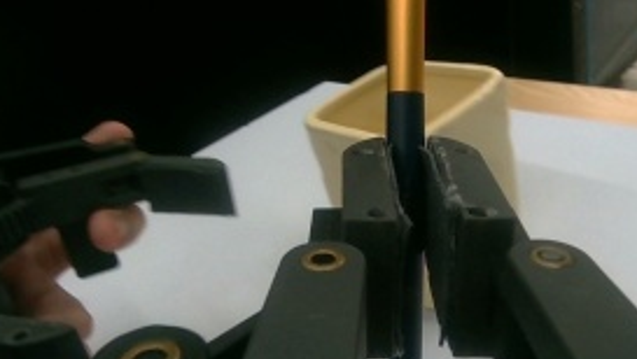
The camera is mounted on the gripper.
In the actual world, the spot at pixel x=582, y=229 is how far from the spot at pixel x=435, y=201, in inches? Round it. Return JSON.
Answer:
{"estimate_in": 10}
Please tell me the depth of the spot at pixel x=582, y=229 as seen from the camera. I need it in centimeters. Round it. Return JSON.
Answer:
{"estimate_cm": 29}
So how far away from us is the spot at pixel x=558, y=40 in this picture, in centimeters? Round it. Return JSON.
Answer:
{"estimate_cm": 144}
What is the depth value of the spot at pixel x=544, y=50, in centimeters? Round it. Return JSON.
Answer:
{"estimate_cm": 143}
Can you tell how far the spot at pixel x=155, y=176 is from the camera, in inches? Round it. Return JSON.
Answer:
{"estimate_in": 8}
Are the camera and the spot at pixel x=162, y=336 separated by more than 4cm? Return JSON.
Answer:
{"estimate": true}
